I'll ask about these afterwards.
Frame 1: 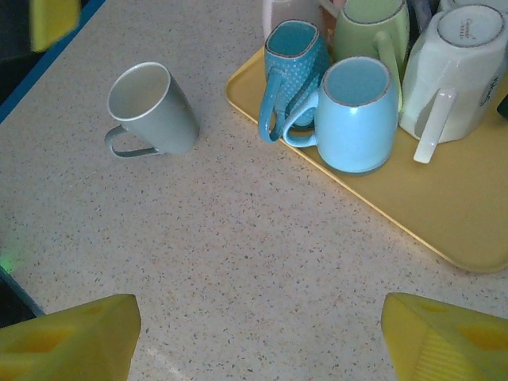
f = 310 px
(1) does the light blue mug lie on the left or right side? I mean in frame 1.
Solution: right
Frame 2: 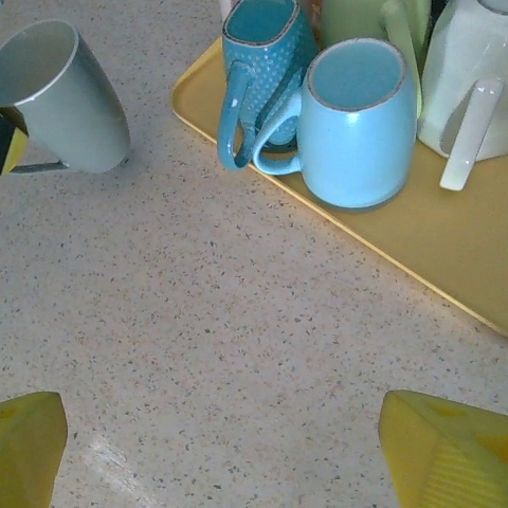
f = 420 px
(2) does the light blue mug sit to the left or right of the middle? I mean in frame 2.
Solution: right
